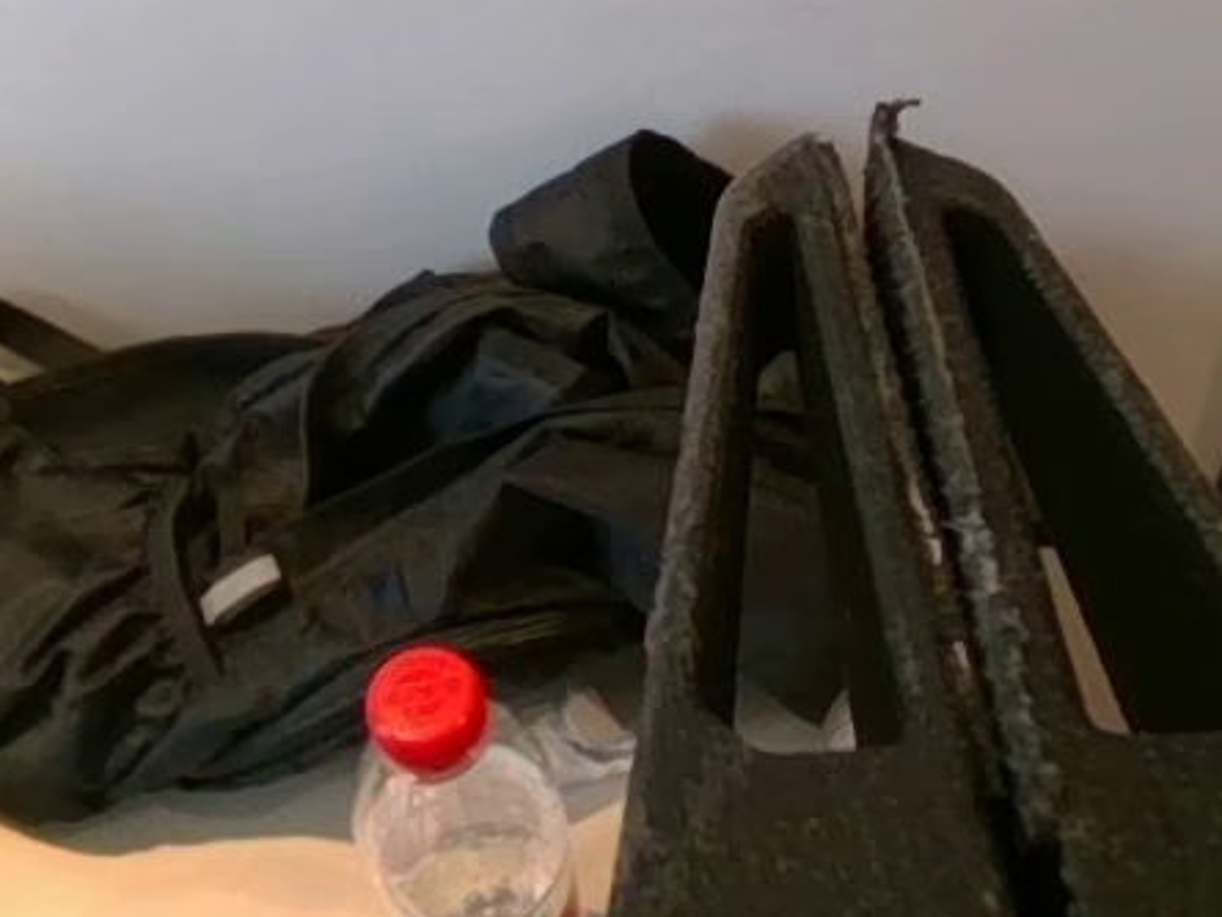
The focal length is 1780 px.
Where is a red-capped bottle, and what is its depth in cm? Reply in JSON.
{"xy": [469, 855], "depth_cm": 49.6}
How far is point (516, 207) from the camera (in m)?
0.693
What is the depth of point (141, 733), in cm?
62.5
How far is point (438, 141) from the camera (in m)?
0.723
